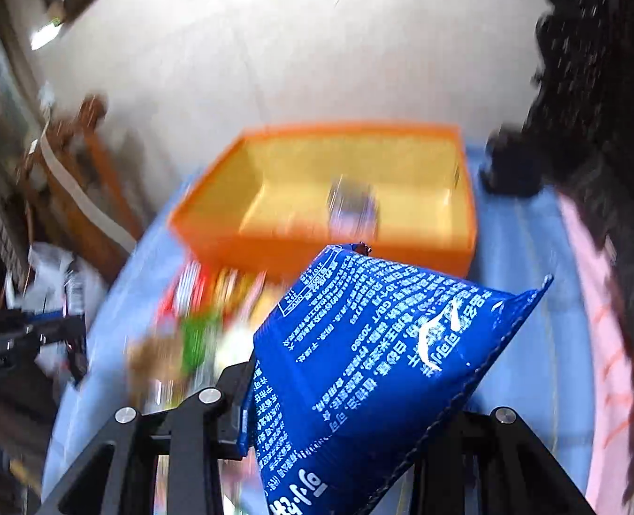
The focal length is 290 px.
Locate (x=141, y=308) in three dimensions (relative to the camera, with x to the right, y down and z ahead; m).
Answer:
(-0.268, 0.076, 0.379)

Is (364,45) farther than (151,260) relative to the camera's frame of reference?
No

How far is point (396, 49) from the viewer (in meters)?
0.321

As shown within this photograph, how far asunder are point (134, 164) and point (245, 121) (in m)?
0.368

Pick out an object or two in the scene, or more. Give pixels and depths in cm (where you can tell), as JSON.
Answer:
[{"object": "blue snack packet", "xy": [377, 371]}, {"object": "orange bin", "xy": [231, 240], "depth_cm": 28.2}]

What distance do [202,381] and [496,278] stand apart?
0.339m

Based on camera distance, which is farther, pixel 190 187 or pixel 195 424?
pixel 190 187

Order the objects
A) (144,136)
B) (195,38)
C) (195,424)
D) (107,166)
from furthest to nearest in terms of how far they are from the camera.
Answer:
(144,136) > (107,166) > (195,38) > (195,424)

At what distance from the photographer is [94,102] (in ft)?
1.117

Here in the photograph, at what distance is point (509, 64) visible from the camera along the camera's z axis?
0.903ft

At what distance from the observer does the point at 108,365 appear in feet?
1.062

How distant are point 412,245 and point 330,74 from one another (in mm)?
321

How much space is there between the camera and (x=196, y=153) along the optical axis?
0.558 meters

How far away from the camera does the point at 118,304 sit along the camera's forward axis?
15.61 inches

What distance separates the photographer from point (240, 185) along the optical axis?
43.6 cm

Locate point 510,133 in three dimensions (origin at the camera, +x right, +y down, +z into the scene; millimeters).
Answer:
(259, -169, 298)

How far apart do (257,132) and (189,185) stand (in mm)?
245

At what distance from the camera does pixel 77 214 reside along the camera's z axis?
56.3 centimetres
